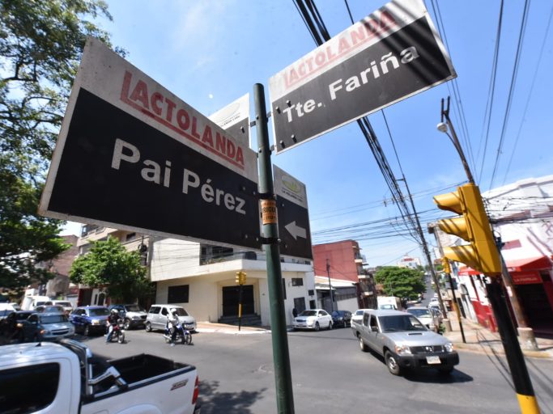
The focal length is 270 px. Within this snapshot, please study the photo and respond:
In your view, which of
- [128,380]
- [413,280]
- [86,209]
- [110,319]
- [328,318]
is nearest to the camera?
[86,209]

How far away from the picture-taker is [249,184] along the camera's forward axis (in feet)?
7.05

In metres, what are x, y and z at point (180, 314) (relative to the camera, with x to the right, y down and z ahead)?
(-6.22, 6.99, 17.31)

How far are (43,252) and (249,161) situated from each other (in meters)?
15.9

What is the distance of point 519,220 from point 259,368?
42.6 feet

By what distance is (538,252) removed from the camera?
12.2 m

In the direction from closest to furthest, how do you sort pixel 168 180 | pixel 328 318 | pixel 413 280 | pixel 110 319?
pixel 168 180 → pixel 110 319 → pixel 328 318 → pixel 413 280

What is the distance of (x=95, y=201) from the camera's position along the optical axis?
1.11m

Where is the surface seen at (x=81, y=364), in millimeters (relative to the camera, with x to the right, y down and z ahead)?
(-2539, 2043, 3417)

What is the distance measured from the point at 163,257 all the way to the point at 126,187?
84.2ft

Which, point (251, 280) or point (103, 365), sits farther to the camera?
point (251, 280)

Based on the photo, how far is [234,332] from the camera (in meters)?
17.3

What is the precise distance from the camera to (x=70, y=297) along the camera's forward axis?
3667cm

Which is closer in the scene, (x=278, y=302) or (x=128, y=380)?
(x=278, y=302)

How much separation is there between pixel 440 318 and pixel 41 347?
21274 mm

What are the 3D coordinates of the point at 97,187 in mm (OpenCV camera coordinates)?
(-766, -85, 1126)

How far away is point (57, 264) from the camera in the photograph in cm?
4058

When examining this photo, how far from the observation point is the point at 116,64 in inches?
53.9

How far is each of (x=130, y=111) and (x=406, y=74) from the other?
1760 mm

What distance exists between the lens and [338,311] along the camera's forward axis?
24461mm

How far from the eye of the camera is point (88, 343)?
13.8 metres

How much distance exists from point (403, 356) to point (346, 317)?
17.6m

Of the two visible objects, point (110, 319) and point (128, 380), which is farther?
point (110, 319)
